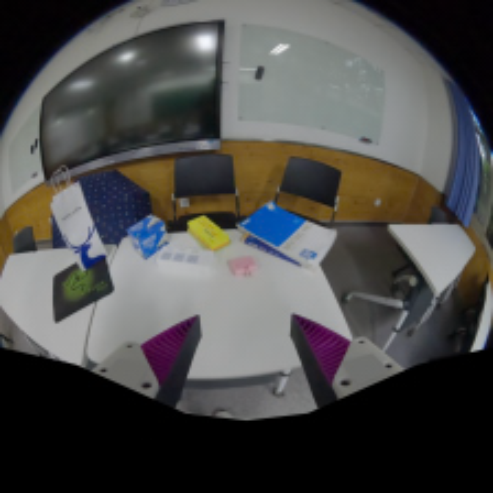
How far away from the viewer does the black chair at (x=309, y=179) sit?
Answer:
Somewhere near 1332 mm.
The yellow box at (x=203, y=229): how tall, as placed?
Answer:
I'd say 38 mm.
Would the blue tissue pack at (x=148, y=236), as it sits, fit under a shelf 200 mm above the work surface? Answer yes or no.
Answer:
yes
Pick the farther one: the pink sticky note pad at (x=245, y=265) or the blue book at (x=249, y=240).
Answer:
That's the blue book.
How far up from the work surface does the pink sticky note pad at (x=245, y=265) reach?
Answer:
Its top is 22 mm up.
